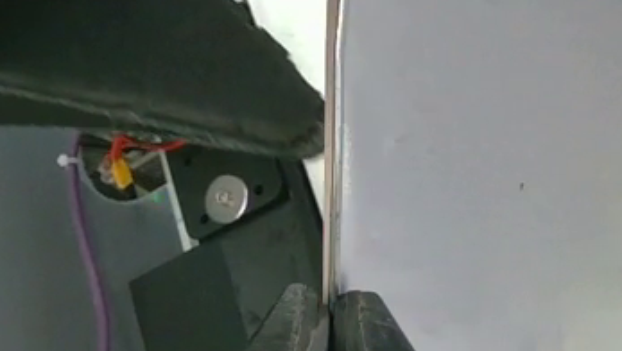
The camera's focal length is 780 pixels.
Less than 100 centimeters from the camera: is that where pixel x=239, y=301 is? yes
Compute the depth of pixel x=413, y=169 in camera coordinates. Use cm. around 15.4 centimeters
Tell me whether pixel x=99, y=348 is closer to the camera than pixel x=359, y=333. no
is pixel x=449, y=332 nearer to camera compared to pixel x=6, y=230 yes
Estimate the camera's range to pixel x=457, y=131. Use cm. around 16.0 centimeters
